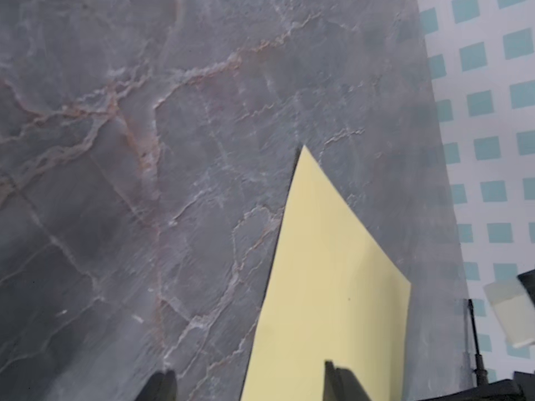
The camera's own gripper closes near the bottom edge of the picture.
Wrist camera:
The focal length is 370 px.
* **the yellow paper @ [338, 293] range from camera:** 22.1cm.
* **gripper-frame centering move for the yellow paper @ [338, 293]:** Right by 5.5cm and down by 6.6cm.
